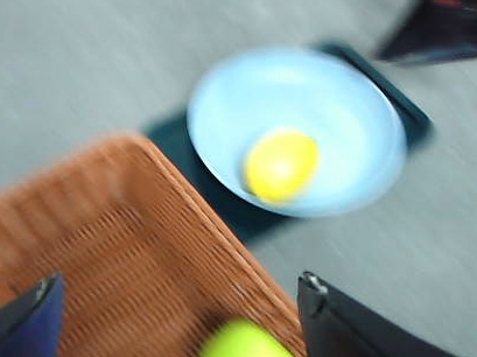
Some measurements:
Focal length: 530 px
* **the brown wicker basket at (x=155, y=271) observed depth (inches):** 18.0
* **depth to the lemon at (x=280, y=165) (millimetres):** 474
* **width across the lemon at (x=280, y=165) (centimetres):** 7.3
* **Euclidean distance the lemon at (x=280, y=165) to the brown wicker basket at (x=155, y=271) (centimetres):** 14.5
